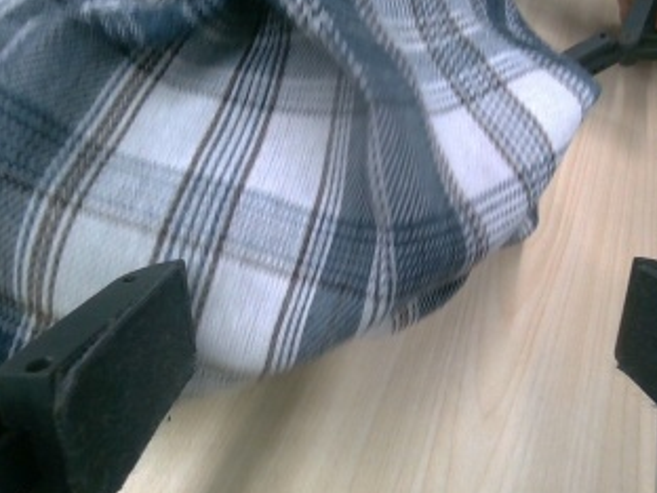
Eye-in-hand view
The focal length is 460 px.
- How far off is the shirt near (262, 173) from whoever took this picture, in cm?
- It's about 10.3cm away.
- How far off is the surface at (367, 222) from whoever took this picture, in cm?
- It's about 9.8cm away.
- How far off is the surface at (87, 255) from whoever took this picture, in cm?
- It's about 9.8cm away.
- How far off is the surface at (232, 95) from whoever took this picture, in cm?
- It's about 11.1cm away.
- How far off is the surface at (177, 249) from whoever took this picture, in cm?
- It's about 9.7cm away.
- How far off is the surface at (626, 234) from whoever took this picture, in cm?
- It's about 22.0cm away.
